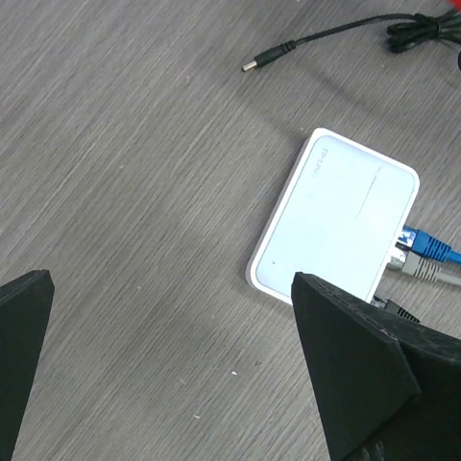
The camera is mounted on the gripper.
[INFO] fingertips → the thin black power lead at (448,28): 25.8cm
